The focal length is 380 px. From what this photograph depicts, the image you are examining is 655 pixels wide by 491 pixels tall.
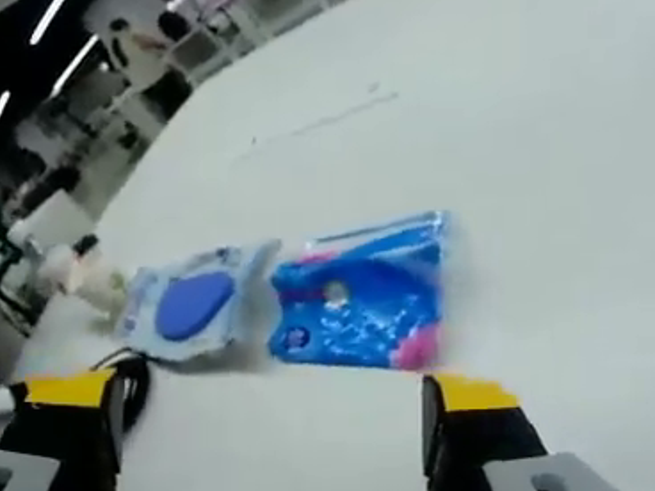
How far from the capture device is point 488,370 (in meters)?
0.18

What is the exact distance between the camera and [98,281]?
371 mm

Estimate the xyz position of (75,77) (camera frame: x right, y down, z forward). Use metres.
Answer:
(-2.904, -1.927, 3.338)

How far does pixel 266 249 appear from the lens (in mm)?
314

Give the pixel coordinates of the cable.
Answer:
(130,381)

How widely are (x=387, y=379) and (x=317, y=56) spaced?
2.023ft

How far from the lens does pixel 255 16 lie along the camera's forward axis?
7.165 ft

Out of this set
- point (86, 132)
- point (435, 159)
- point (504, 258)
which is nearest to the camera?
point (504, 258)

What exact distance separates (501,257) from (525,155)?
0.298 feet

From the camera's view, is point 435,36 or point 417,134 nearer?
point 417,134

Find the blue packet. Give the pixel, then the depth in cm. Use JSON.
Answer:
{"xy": [362, 292], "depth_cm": 25.3}

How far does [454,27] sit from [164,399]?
0.56 metres

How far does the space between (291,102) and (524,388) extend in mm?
523

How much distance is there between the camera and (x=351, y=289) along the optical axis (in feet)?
0.85

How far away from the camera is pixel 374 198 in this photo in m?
0.32

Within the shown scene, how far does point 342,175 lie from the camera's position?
0.37 m

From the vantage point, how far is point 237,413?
0.25 m

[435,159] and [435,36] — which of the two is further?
[435,36]

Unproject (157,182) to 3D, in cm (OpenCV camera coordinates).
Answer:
(-33.9, -12.3, 69.1)
